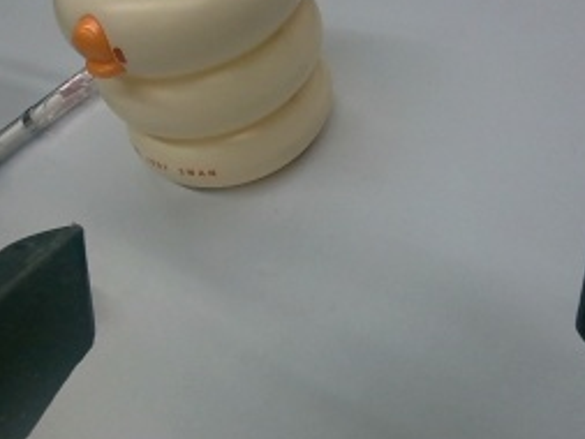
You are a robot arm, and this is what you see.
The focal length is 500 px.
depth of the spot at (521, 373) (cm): 16.4
